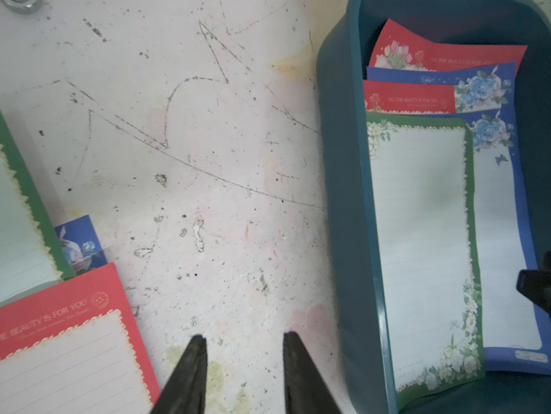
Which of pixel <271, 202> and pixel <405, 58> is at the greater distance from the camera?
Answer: Pixel <405, 58>.
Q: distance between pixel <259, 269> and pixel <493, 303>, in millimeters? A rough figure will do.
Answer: 255mm.
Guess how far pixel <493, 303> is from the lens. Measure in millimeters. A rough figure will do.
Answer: 318mm.
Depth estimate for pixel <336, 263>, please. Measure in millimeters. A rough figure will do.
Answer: 239mm.
